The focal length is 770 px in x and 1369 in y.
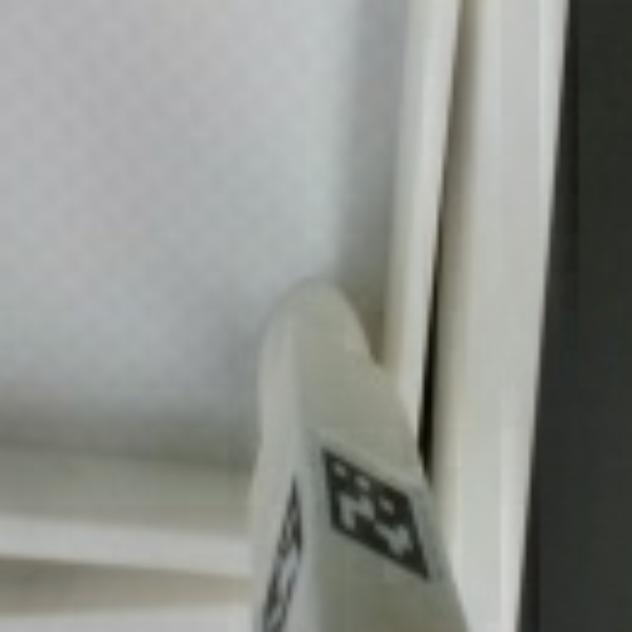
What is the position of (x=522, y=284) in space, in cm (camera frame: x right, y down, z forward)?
(5.5, -0.5, 20.5)

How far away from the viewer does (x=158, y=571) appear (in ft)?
0.712

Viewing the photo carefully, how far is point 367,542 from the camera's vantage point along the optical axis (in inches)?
5.45

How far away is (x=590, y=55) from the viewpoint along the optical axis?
224 millimetres

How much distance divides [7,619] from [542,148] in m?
0.159

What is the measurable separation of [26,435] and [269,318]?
74 millimetres

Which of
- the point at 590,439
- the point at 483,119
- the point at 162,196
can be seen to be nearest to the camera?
the point at 483,119

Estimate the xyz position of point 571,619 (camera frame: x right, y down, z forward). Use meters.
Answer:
(0.087, 0.058, 0.259)

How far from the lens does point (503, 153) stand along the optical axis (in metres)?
0.197

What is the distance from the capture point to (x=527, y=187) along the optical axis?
0.200 metres

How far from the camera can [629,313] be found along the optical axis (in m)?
0.240

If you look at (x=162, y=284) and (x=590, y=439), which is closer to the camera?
(x=162, y=284)

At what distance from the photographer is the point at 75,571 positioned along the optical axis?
21.5cm

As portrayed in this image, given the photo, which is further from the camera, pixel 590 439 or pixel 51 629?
pixel 590 439

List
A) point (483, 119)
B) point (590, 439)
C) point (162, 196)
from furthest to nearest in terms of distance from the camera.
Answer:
point (590, 439), point (162, 196), point (483, 119)

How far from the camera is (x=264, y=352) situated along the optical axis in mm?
220

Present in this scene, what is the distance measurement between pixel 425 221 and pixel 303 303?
0.118 feet

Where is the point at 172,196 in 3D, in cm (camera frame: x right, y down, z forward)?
(-4.0, -1.9, 21.8)

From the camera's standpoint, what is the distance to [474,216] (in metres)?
0.200

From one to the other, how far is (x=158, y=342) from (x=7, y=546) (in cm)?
5.2

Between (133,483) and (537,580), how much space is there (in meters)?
0.133

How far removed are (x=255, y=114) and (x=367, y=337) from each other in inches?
1.96
